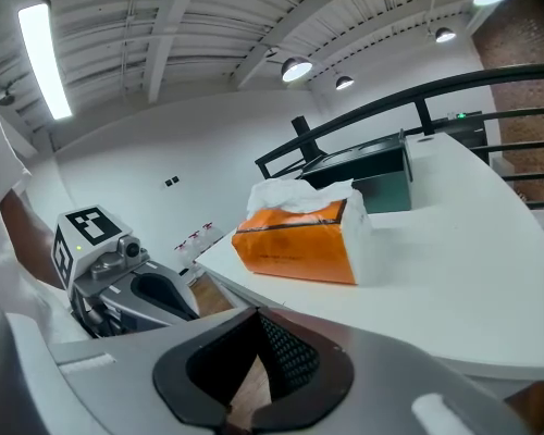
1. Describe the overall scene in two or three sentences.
A tilted wide-angle view shows an indoor room with white walls, a white beamed ceiling and several lights. An orange and white pack of tissues sits on a white table near a dark green box, with a black railing behind. Gripper parts fill the bottom edge, and another device with black-and-white square markers is on the left.
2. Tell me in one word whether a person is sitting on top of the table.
No
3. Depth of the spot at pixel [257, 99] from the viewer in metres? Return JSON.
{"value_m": 3.1}
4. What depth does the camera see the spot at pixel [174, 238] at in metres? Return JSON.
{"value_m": 2.1}
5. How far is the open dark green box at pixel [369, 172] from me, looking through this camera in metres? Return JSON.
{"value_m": 0.3}
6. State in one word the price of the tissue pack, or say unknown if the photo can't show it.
Unknown
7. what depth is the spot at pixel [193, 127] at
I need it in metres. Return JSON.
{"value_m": 2.3}
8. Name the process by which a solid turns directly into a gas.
Sublimation
